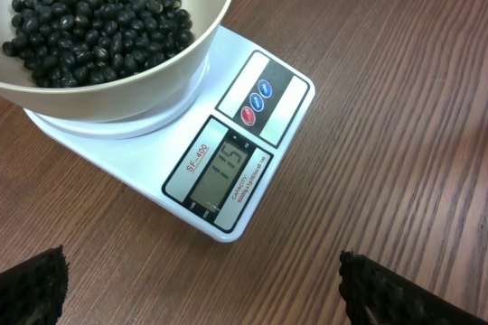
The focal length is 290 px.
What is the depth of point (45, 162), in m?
0.22
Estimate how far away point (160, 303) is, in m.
0.20
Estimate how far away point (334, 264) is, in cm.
21.4
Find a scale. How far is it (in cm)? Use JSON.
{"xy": [196, 152], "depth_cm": 20.8}
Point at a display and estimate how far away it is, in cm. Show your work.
Position in the image: (226, 163)
Edges: (202, 205), (237, 146)
Span in the image = sqrt((237 - 202)**2 + (205 - 146)**2) = 69 px
Actual span ~ 5.0 cm
Distance from the camera = focal length * actual span / span in the image = 290 * 5.0 / 69 = 21.0 cm
